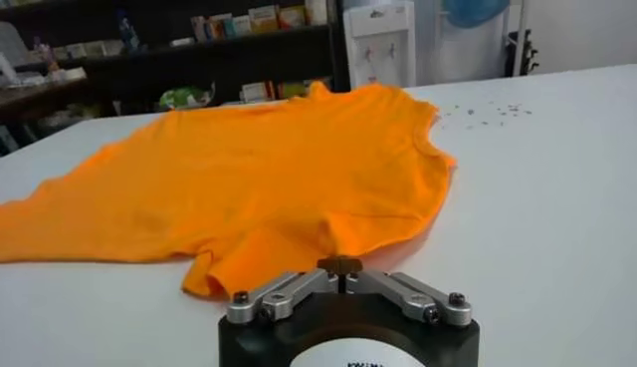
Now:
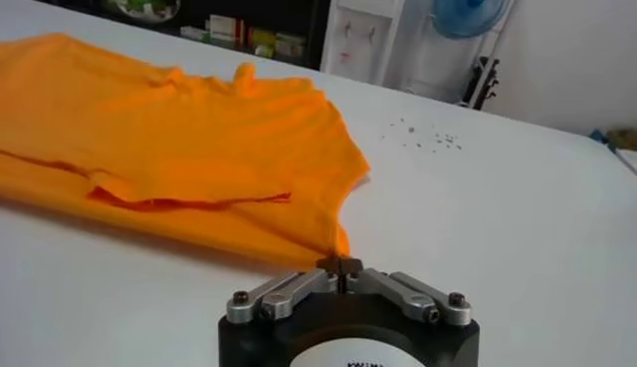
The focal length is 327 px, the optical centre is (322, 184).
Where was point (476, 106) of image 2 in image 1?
hidden
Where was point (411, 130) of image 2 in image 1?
[470, 112]
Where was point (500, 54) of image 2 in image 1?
[529, 23]
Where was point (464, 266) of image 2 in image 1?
[589, 219]
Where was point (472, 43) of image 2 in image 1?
[495, 24]
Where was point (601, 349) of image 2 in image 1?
out of view
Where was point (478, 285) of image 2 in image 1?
[616, 233]
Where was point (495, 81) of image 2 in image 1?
[533, 51]
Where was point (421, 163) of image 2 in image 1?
[494, 137]
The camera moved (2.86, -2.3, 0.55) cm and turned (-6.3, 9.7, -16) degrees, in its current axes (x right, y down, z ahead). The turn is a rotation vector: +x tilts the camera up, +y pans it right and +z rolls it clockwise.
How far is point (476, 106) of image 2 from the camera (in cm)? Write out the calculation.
In image 1: hidden, so can't triangulate
Estimated depth ≈ 173.0 cm
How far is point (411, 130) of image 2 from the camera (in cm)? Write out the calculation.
In image 1: (470, 112)
Lens distortion: small
Corrected for the turn = (470, 112) rotated by (6.3, -9.7, 16) degrees = (429, 114)
Disparity in x = 429 − 411 = 18 px
Pixels from centre = 429 − 322 = 107 px
Depth = (focal length × move right − pixels from centre × move ahead) / disparity = (327 × 2.86 − 107 × 0.55) / 18 = (935.22 − 58.85) / 18 = 876.37 / 18 = 48.7 cm
